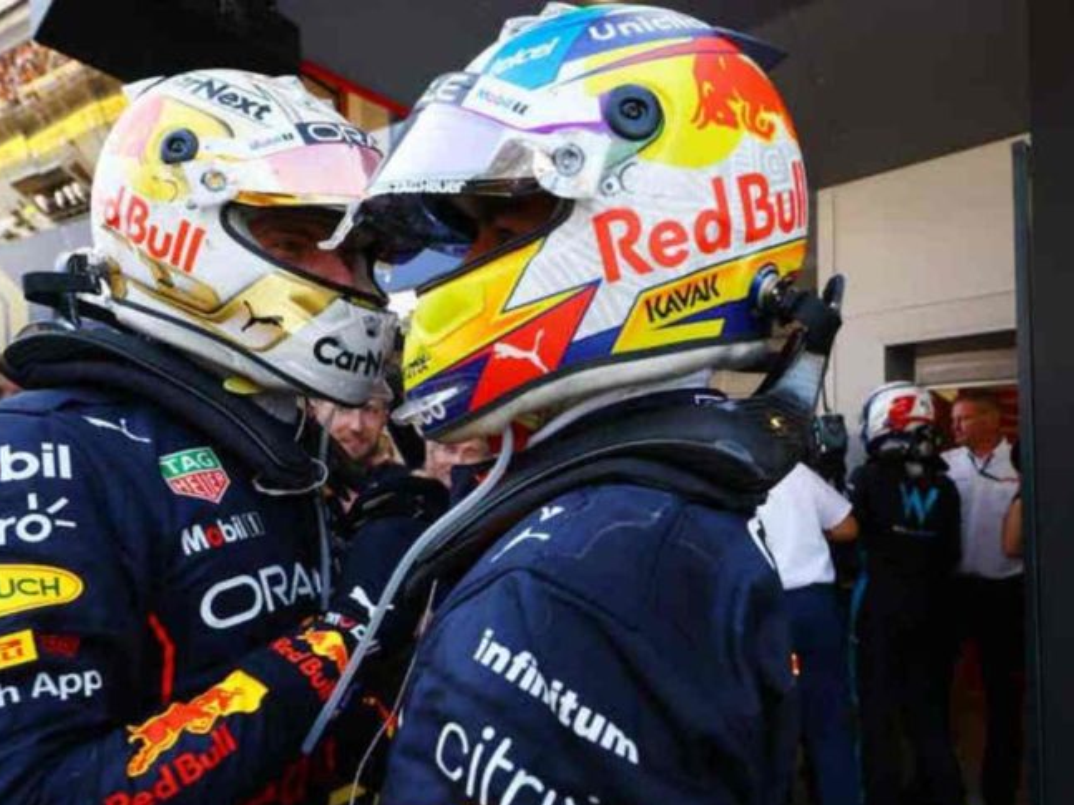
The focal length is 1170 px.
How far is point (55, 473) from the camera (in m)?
0.934
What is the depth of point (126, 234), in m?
1.105
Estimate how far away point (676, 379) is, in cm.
91.4
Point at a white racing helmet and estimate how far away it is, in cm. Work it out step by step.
Location: (243, 233)
Edges: (155, 83), (344, 404)
Size in the image = sqrt((344 - 155)**2 + (404 - 83)**2) = 373 px
True size ~ 34.5 cm
Depth = focal length * true size / size in the image = 1170 * 34.5 / 373 = 108.2 cm
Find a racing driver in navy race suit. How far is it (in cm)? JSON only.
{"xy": [146, 560], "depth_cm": 96.0}
